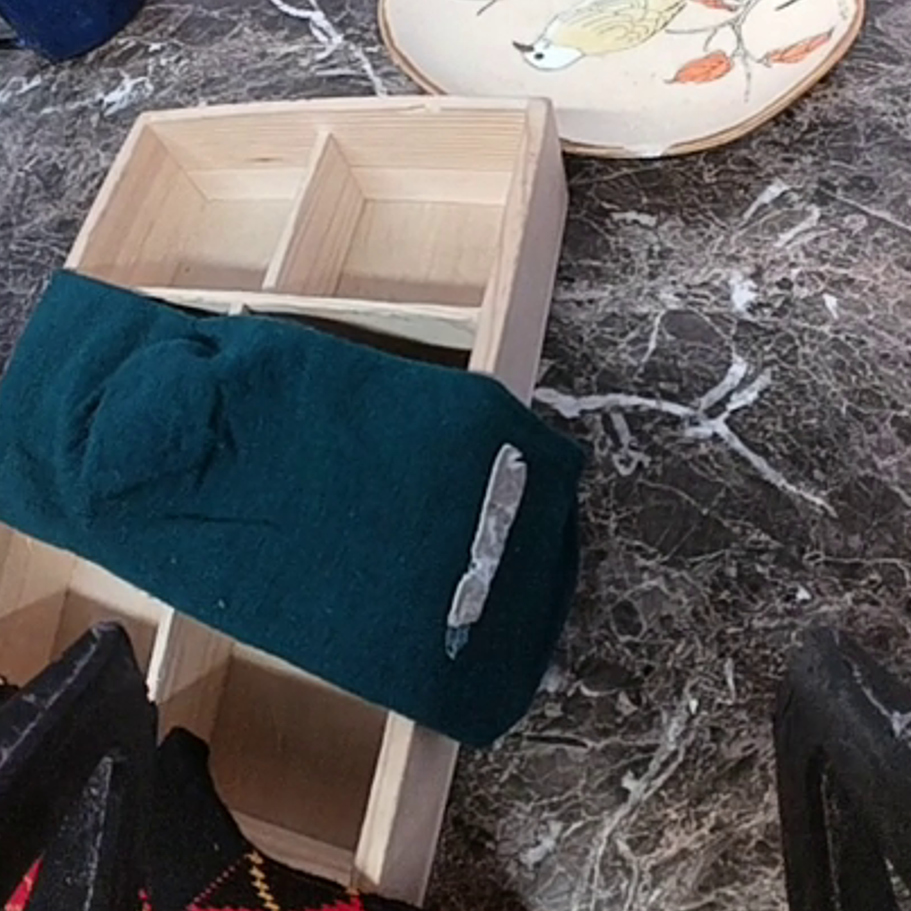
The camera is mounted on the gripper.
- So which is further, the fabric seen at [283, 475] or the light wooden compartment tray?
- the light wooden compartment tray
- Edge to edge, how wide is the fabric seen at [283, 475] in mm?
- 79 mm
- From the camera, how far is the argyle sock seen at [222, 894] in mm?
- 135 mm
